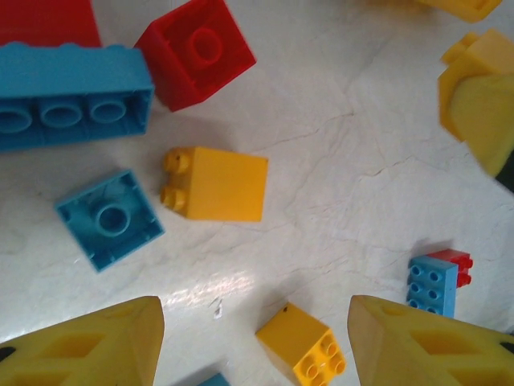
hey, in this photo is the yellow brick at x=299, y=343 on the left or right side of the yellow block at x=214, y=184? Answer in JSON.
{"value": "right"}

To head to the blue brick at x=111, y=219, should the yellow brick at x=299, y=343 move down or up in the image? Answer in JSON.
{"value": "up"}

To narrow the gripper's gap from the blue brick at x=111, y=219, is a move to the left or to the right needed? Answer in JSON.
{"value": "left"}

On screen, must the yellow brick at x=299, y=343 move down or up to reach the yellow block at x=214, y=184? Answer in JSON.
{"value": "up"}

